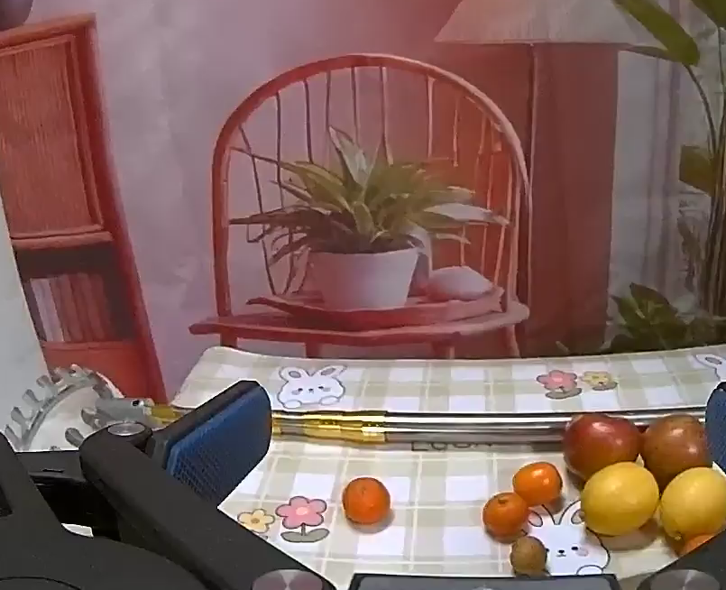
Input: What's the straight distance from the spot at (369, 524) over to the spot at (647, 509), in cm? No need to be exact. Write numbers in words.
Output: Twenty-two centimetres
Input: What's the camera depth reading for the spot at (102, 160), in cm? No need to be exact. Write numbers in words.
Output: Eighty-four centimetres
Input: So how far away from us is the spot at (236, 253) in this picture, in cm? No need to be exact. Write numbers in words.
Output: Eighty-nine centimetres
Input: What's the camera's distance to the spot at (647, 509), in cm? No need to be exact. Write numbers in words.
Output: Forty-five centimetres
Input: Tell me if the spot at (630, 551) is farther away than the spot at (159, 481).
Output: Yes
Input: Which is closer to where the photo was taken from, the spot at (302, 348) or the spot at (369, 524)?
Output: The spot at (369, 524)
